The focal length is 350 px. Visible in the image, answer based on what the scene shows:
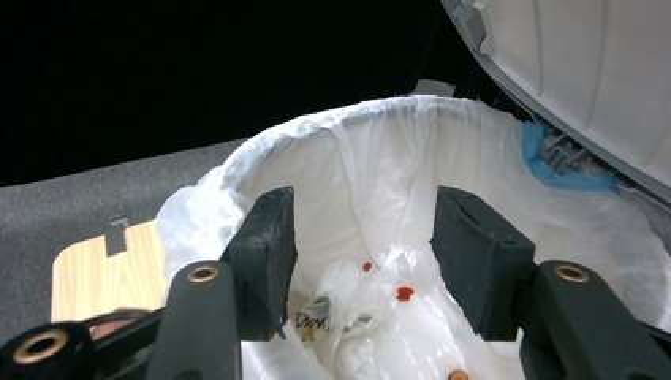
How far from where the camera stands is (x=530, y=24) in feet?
0.544

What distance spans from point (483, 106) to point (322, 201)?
0.445 ft

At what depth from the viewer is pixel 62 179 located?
1309 millimetres

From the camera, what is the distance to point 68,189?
128.0cm

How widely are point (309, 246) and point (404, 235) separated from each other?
0.308 ft

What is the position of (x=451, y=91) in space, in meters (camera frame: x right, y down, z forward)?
(0.566, -0.477, 1.661)

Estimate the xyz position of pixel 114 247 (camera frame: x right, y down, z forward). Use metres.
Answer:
(-0.269, 0.071, 0.418)

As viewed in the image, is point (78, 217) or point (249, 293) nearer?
point (249, 293)

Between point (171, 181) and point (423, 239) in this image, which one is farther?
point (171, 181)

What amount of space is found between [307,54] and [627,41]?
3.787 ft

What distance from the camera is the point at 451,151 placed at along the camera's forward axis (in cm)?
25.7

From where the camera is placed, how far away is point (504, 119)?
226 mm

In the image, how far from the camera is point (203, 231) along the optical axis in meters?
0.159

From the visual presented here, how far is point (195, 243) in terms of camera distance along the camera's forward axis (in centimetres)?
16.0

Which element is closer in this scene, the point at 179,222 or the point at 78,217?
the point at 179,222

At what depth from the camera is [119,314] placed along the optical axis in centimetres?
32.5

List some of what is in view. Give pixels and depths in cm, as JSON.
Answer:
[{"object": "white bag", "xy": [372, 167], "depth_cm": 26.9}]

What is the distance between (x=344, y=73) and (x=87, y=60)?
0.810 m
